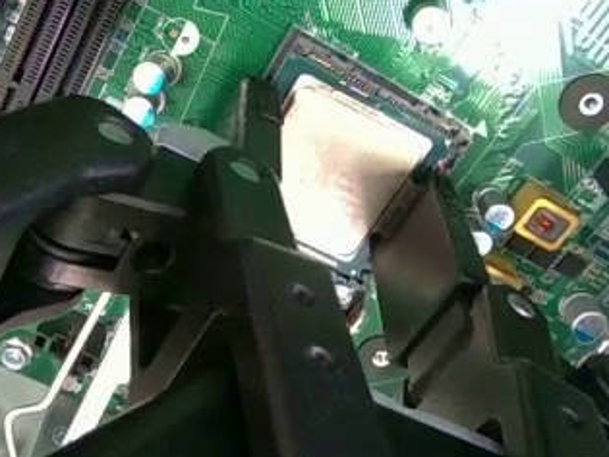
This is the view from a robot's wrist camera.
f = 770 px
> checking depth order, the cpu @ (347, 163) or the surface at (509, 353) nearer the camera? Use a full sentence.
Of the surface at (509, 353) and the cpu @ (347, 163), the one nearer the lens is the surface at (509, 353).
